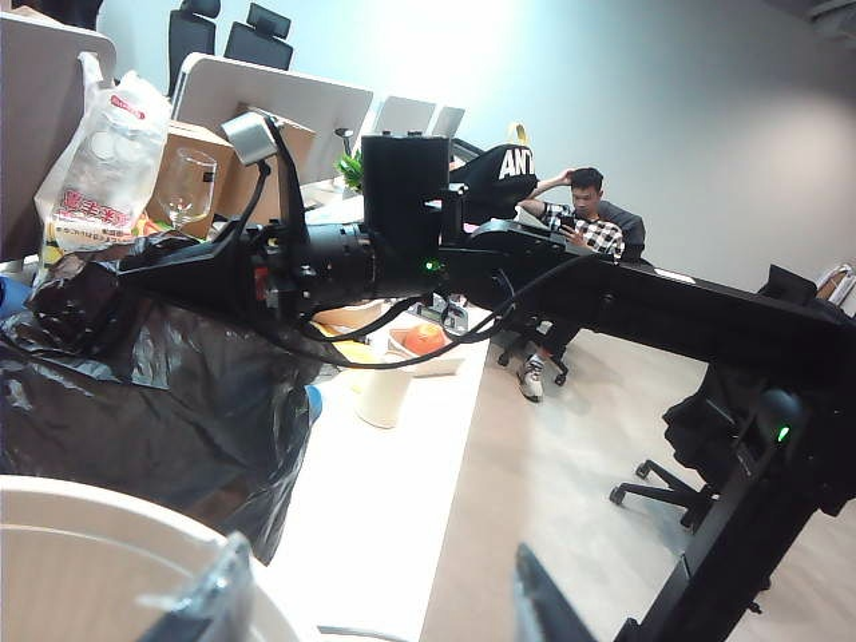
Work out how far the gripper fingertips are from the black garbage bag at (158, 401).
Around 33.7 cm.

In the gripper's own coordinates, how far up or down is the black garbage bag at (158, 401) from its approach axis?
15.2 cm down.

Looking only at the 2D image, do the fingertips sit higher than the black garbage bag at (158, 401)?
No.

